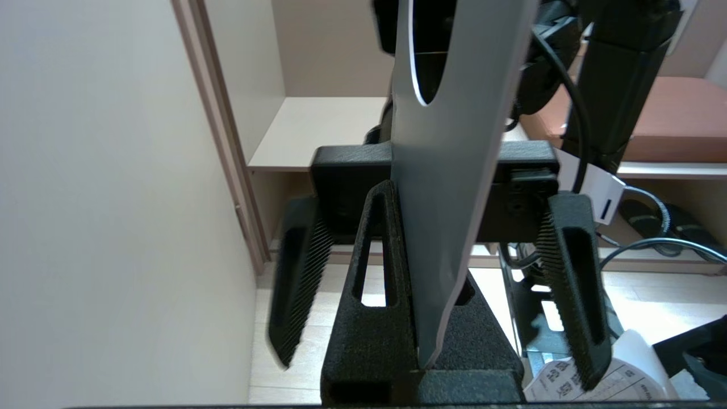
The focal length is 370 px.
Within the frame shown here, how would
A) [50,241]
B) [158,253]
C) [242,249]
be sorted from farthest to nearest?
[242,249], [158,253], [50,241]

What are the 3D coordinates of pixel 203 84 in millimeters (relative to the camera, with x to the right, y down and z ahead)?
(-366, -285, 838)

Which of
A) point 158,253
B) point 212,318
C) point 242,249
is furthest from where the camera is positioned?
point 242,249

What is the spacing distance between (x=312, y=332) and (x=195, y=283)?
487 mm

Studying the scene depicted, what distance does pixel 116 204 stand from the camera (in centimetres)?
46.3

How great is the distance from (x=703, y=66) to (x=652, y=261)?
709 millimetres

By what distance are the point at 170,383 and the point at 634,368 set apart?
0.557 meters

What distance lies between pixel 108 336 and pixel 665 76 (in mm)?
1704

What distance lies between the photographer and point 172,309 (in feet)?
1.861

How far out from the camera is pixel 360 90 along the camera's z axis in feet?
4.499

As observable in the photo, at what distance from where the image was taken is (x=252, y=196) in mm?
1095

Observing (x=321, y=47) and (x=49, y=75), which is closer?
(x=49, y=75)

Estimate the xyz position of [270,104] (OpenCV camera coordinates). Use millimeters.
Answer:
(-312, -355, 1238)

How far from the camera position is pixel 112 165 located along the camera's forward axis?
46.8 cm

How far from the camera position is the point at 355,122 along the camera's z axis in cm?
127.4

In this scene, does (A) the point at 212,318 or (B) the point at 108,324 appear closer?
(B) the point at 108,324

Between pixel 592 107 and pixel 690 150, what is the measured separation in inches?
34.84

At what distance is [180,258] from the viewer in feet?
2.047

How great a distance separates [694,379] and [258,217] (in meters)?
1.054

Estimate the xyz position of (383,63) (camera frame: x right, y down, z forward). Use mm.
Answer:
(69, -516, 1297)

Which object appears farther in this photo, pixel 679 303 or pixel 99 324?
pixel 679 303

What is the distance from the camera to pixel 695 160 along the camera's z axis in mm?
1015

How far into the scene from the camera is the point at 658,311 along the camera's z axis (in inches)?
43.08
